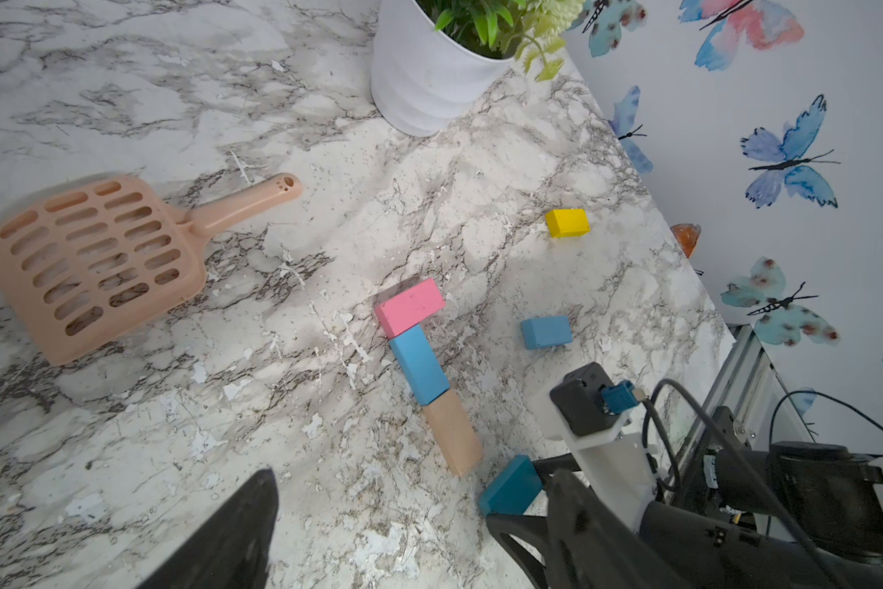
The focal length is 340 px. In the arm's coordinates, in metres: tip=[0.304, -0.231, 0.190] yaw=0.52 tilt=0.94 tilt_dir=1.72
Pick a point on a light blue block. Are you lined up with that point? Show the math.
Light blue block: at (419, 363)
Spot straight below the gripper: (302, 455)
Gap right in the image ≈ 0.087 m
Gap up in the image ≈ 0.065 m
Image right, in the arm's axes = (cos(yaw), sin(yaw)) = (cos(0.52), sin(0.52)) = (0.868, 0.497)
Image up, in the arm's axes = (-sin(yaw), cos(yaw)) = (-0.497, 0.868)
Move = gap right * image right + gap up * image up = 0.087 * (0.868, 0.497) + 0.065 * (-0.497, 0.868) = (0.043, 0.100) m
New position = tip + move = (0.304, -0.231) + (0.043, 0.100) = (0.347, -0.131) m
Length of the move = sqrt(0.043^2 + 0.100^2) = 0.109 m
Lined up (within 0.02 m)? 0.109 >= 0.02, so no
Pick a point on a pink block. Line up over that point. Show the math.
Pink block: at (409, 305)
Spot straight below the gripper: (302, 455)
Gap right in the image ≈ 0.077 m
Gap up in the image ≈ 0.110 m
Image right, in the arm's axes = (cos(yaw), sin(yaw)) = (cos(0.52), sin(0.52)) = (0.868, 0.497)
Image up, in the arm's axes = (-sin(yaw), cos(yaw)) = (-0.497, 0.868)
Move = gap right * image right + gap up * image up = 0.077 * (0.868, 0.497) + 0.110 * (-0.497, 0.868) = (0.012, 0.134) m
New position = tip + move = (0.304, -0.231) + (0.012, 0.134) = (0.316, -0.097) m
Length of the move = sqrt(0.012^2 + 0.134^2) = 0.135 m
Already lined up (within 0.02 m)? 0.135 >= 0.02, so no
